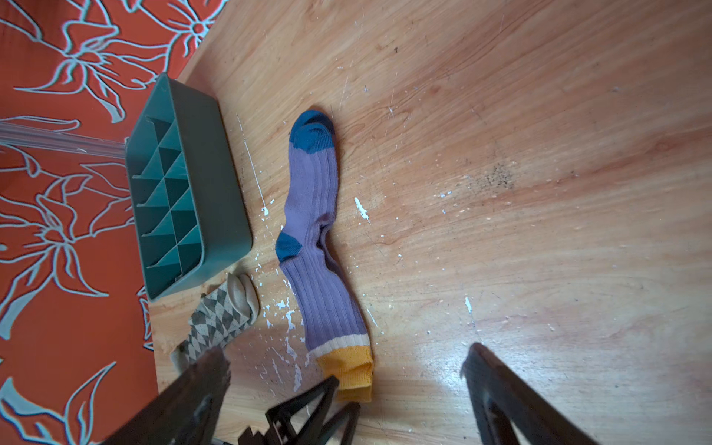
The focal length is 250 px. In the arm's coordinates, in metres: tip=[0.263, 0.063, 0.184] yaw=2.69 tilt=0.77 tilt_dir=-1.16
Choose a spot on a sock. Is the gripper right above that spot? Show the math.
Sock: at (226, 312)
Spot straight below the gripper: (453, 273)
Gap right in the picture ≈ -0.376 m
Gap up in the picture ≈ -0.105 m
Picture right, in the arm's axes = (cos(yaw), sin(yaw)) = (cos(2.69), sin(2.69)) = (-0.900, 0.436)
Picture up, in the arm's axes = (-sin(yaw), cos(yaw)) = (-0.436, -0.900)
Move = gap right × picture right + gap up × picture up = -0.376 × (-0.900, 0.436) + (-0.105) × (-0.436, -0.900) = (0.384, -0.069) m
Goal = tip + move = (0.263, 0.063) + (0.384, -0.069) = (0.647, -0.006) m
Distance to move = √(0.384² + (-0.069)²) = 0.390 m
Lined up (within 0.02 m)? 0.390 ≥ 0.02, so no
